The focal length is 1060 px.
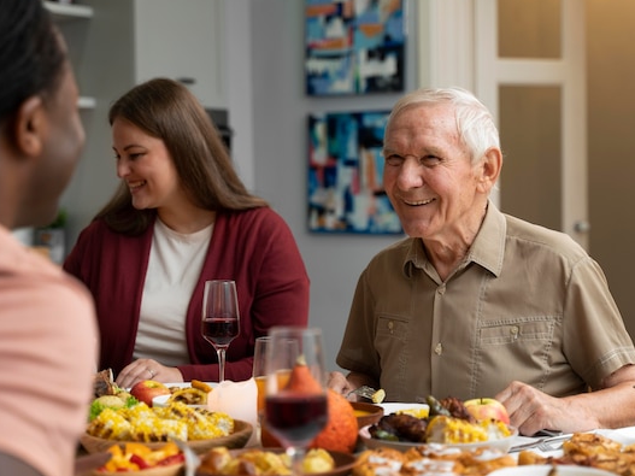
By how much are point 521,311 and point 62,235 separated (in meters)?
3.04

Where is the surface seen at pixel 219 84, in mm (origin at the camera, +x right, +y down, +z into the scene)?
(-478, -750, 5181)

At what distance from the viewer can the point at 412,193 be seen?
2.24m

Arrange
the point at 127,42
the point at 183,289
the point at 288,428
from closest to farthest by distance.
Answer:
1. the point at 288,428
2. the point at 183,289
3. the point at 127,42

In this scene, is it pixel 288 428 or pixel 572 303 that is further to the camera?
pixel 572 303

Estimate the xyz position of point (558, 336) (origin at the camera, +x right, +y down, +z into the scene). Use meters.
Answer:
(0.49, 0.20, 2.15)

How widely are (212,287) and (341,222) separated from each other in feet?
9.80

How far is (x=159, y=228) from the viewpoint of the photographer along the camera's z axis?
116 inches

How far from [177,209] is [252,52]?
106 inches

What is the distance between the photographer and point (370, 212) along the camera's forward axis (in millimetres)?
5008

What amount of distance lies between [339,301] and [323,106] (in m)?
0.96

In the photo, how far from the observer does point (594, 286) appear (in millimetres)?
2139

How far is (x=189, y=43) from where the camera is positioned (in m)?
4.99

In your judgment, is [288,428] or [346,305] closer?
[288,428]

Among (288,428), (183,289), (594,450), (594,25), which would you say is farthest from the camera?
(594,25)

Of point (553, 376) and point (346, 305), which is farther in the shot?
point (346, 305)

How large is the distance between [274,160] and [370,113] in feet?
2.18

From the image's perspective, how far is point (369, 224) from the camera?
16.4 feet

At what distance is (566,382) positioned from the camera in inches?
86.0

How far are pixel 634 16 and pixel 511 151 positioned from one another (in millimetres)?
2072

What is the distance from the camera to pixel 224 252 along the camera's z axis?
281cm

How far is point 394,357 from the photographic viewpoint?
2311 millimetres

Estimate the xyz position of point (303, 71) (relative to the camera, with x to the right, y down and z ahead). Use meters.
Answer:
(-0.07, -0.83, 5.28)
